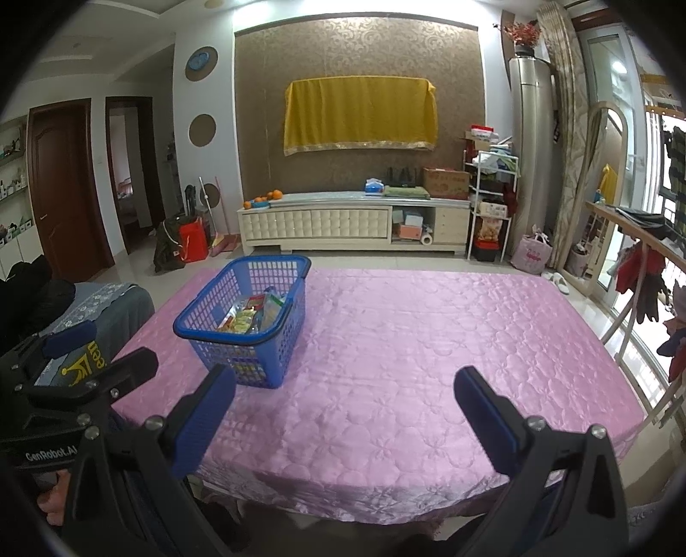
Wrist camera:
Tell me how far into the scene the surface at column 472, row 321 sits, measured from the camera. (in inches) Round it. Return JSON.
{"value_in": 20}
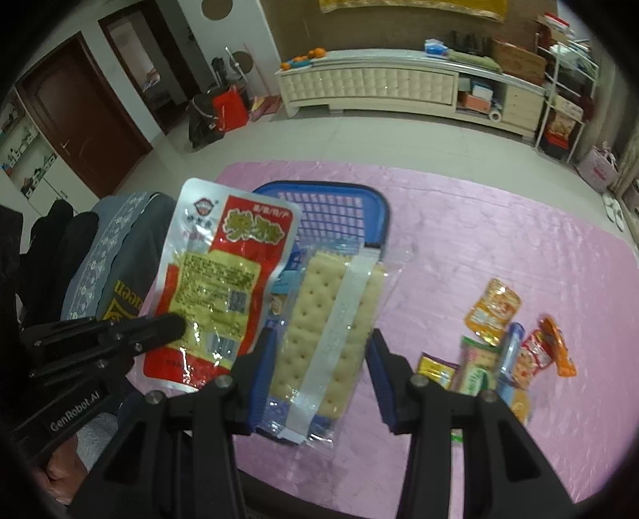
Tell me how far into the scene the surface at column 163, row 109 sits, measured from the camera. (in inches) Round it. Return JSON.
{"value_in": 98}
